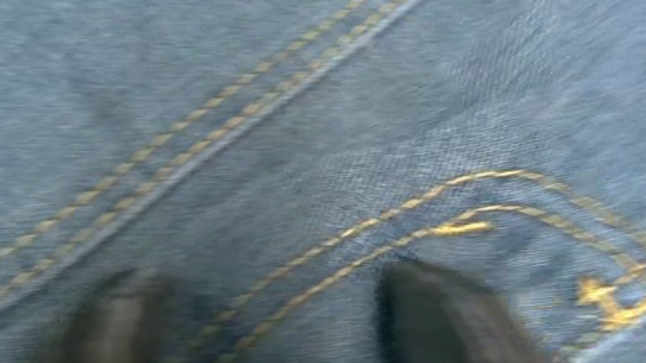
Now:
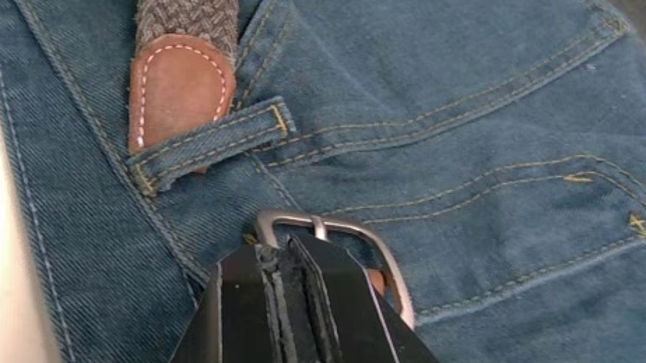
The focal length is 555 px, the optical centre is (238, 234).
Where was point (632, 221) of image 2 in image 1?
out of view
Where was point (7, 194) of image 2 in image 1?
out of view
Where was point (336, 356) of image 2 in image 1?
on the gripper
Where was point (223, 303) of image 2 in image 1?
on the gripper
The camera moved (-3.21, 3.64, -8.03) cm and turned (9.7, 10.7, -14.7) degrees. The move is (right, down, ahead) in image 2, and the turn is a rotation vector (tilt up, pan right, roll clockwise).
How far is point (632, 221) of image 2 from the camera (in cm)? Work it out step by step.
In image 1: out of view, so can't triangulate
Estimated depth ≈ 20.5 cm
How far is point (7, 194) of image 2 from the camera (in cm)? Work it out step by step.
In image 1: out of view, so can't triangulate
Estimated depth ≈ 13.9 cm
